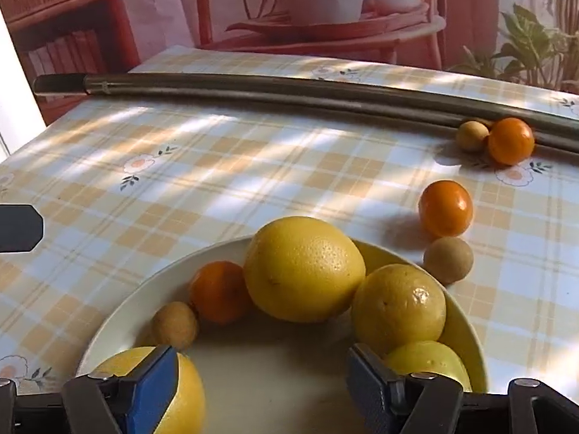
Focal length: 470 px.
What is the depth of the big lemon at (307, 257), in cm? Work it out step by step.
Real size ≈ 5.4 cm
Opposite edges: (277, 318), (326, 222)
Size in pixels = √((326 − 277)² + (318 − 222)²) = 108 px
Depth = focal length × real size / size in pixels = 470 × 5.4 / 108 = 23.5 cm
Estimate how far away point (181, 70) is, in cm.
57.3
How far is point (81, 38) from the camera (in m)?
0.662
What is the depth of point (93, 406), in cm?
8.2
